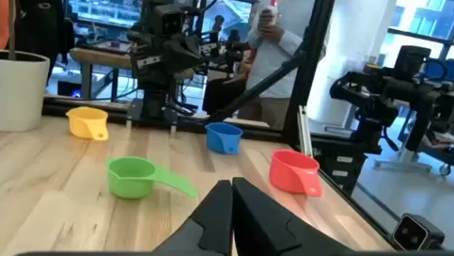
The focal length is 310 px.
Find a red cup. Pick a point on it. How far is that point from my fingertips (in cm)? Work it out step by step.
Where the fingertips would meet: pixel (230, 192), depth: about 11.0 cm
Red cup: pixel (294, 168), depth: about 52.6 cm
Ahead = object depth - fingertip depth = 52.6 - 11.0 = 41.6 cm
Right of the fingertips: about 15.0 cm
Down from the fingertips: about 3.2 cm
Straight-line distance = sqrt(ahead^2 + right^2 + down^2) = sqrt(41.6^2 + 15.0^2 + 3.2^2) = 44.3 cm
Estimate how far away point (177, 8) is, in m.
0.59
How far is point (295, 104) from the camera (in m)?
0.78
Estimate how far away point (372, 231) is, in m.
0.47
